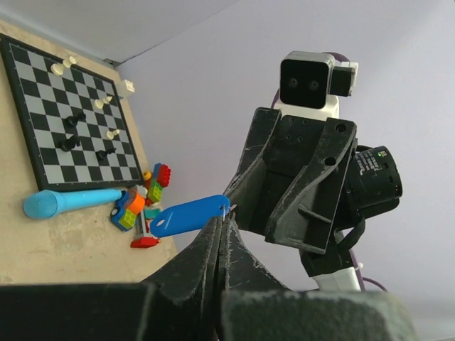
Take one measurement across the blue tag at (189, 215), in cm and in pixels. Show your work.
True size ≈ 1.7 cm
Endpoints: (186, 202), (193, 230)
Size in pixels = √((193 − 186)² + (230 − 202)²) = 29 px
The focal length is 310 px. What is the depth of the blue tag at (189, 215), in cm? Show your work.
Depth = focal length × true size / size in pixels = 310 × 1.7 / 29 = 18.2 cm
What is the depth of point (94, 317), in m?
0.03
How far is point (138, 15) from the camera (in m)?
0.79
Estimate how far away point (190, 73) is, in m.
0.92
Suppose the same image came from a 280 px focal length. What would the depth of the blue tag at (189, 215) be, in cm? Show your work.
Depth = focal length × true size / size in pixels = 280 × 1.7 / 29 = 16.4 cm
